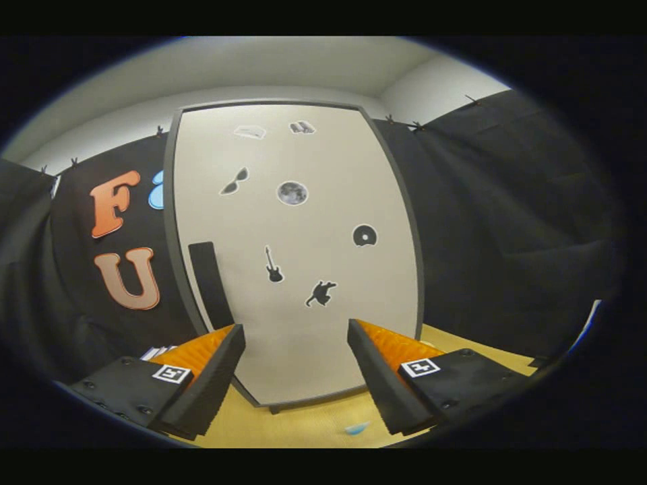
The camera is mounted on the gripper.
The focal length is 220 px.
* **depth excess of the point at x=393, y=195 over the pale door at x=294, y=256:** 6.6 cm
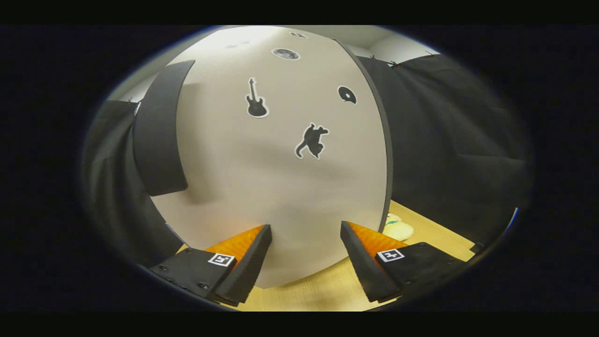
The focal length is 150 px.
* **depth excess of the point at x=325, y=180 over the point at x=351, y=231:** 4.0 cm
